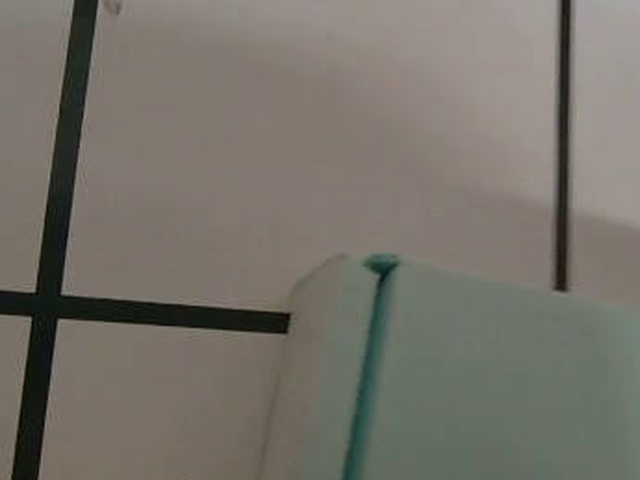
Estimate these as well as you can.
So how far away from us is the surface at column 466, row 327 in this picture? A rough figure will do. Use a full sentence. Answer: The picture puts the surface at column 466, row 327 at a depth of 101mm.
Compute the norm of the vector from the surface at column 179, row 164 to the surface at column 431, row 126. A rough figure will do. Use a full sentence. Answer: Taking depth into account, the surface at column 179, row 164 and the surface at column 431, row 126 are 51mm apart.
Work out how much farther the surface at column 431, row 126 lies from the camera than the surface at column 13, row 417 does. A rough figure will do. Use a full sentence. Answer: The surface at column 431, row 126 sits deeper in the scene than the surface at column 13, row 417, by 26mm.
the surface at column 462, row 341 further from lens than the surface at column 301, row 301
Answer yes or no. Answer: no
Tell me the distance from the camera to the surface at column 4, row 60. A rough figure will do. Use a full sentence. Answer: The z-distance from the camera to the surface at column 4, row 60 is 133mm.
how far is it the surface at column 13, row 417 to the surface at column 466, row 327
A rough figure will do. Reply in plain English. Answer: Straight-line distance, the surface at column 13, row 417 to the surface at column 466, row 327: 76mm.
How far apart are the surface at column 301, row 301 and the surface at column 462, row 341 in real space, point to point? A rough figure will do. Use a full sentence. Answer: The surface at column 301, row 301 and the surface at column 462, row 341 are 41mm apart.
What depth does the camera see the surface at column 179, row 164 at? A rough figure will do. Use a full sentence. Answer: The surface at column 179, row 164 lies at roughly 138mm from the camera.
